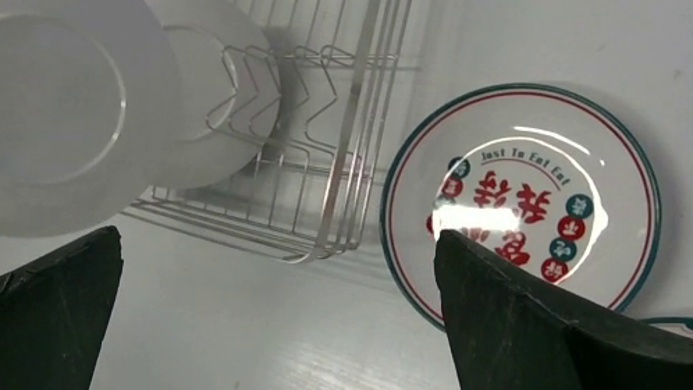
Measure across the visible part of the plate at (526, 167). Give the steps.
Real size ≈ 19.6 cm
Opposite edges: (382, 212), (656, 189)
Apparent size = √((656 - 382)² + (212 - 189)²) = 275 px
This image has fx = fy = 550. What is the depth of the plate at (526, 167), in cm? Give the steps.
Depth = focal length × real size / apparent size = 550 × 19.6 / 275 = 39.2 cm
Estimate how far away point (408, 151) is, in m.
0.46
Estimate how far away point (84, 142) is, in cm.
37.4
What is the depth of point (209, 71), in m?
0.50
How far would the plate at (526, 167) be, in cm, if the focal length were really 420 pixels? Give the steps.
Depth = focal length × real size / apparent size = 420 × 19.6 / 275 = 29.9 cm
